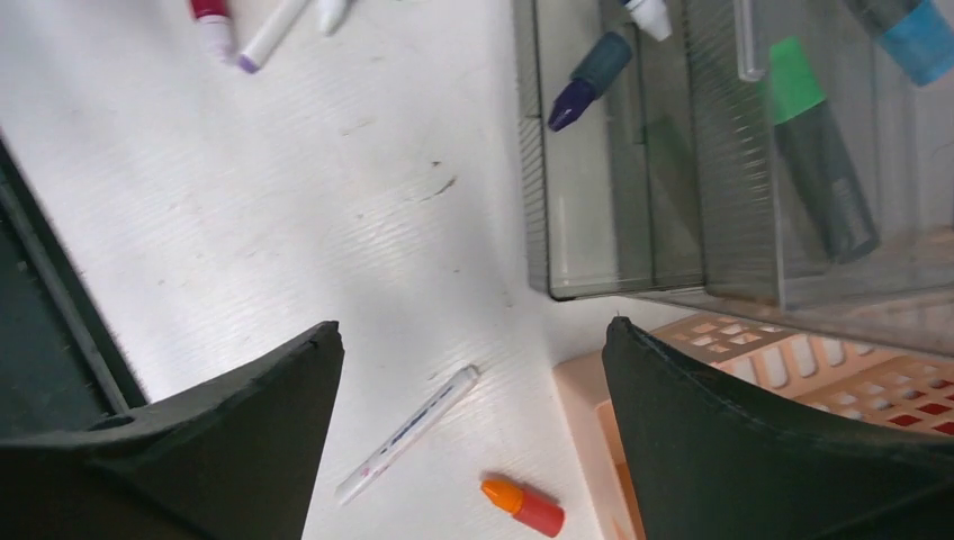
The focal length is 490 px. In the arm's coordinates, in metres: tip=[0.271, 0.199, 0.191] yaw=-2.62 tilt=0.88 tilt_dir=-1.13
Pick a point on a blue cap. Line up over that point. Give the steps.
Blue cap: pixel (916, 42)
Spot straight below the gripper: (452, 300)
Offset right in the picture ≈ 0.208 m
Offset up in the picture ≈ 0.121 m
Picture right, in the arm's axes = (cos(yaw), sin(yaw)) = (cos(-2.62), sin(-2.62)) = (-0.867, -0.498)
Picture up, in the arm's axes = (-sin(yaw), cos(yaw)) = (0.498, -0.867)
Move = offset right × picture right + offset up × picture up = 0.208 × (-0.867, -0.498) + 0.121 × (0.498, -0.867) = (-0.120, -0.208) m
Goal = tip + move = (0.271, 0.199) + (-0.120, -0.208) = (0.151, -0.009) m
Distance to move = √((-0.120)² + (-0.208)²) = 0.240 m
Lined up before the move (within 0.02 m)? 0.240 ≥ 0.02, so no
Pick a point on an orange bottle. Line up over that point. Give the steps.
Orange bottle: pixel (514, 500)
Spot straight below the gripper: (452, 300)
Offset right in the picture ≈ 0.040 m
Offset up in the picture ≈ -0.131 m
Picture right, in the arm's axes = (cos(yaw), sin(yaw)) = (cos(-2.62), sin(-2.62)) = (-0.867, -0.498)
Picture up, in the arm's axes = (-sin(yaw), cos(yaw)) = (0.498, -0.867)
Move = offset right × picture right + offset up × picture up = 0.040 × (-0.867, -0.498) + (-0.131) × (0.498, -0.867) = (-0.100, 0.094) m
Goal = tip + move = (0.271, 0.199) + (-0.100, 0.094) = (0.171, 0.293) m
Distance to move = √((-0.100)² + 0.094²) = 0.137 m
Lined up before the move (within 0.02 m)? 0.137 ≥ 0.02, so no
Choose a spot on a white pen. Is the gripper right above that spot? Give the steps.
White pen: pixel (446, 398)
Spot straight below the gripper: (452, 300)
Offset right in the picture ≈ -0.004 m
Offset up in the picture ≈ -0.065 m
Picture right, in the arm's axes = (cos(yaw), sin(yaw)) = (cos(-2.62), sin(-2.62)) = (-0.867, -0.498)
Picture up, in the arm's axes = (-sin(yaw), cos(yaw)) = (0.498, -0.867)
Move = offset right × picture right + offset up × picture up = -0.004 × (-0.867, -0.498) + (-0.065) × (0.498, -0.867) = (-0.029, 0.058) m
Goal = tip + move = (0.271, 0.199) + (-0.029, 0.058) = (0.242, 0.257) m
Distance to move = √((-0.029)² + 0.058²) = 0.065 m
Lined up (within 0.02 m)? 0.065 ≥ 0.02, so no
